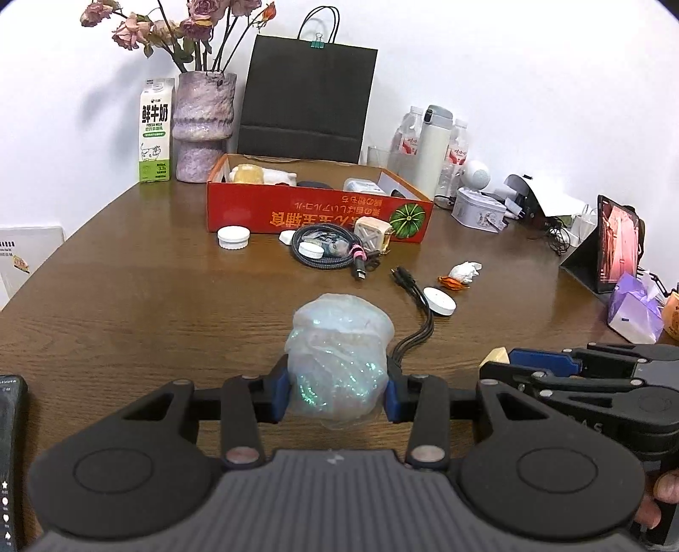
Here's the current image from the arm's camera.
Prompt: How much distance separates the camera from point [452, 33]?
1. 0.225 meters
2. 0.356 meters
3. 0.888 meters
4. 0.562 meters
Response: 4. 0.562 meters

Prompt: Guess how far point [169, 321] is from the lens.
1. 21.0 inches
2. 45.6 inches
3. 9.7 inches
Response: 3. 9.7 inches

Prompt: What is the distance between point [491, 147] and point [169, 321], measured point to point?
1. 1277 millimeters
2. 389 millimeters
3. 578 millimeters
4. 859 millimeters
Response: 4. 859 millimeters

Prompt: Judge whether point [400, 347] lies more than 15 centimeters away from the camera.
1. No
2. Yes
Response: 2. Yes

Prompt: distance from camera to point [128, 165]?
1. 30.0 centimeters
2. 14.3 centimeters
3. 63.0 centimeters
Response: 3. 63.0 centimeters

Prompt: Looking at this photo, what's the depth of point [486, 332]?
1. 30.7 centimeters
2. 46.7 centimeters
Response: 1. 30.7 centimeters

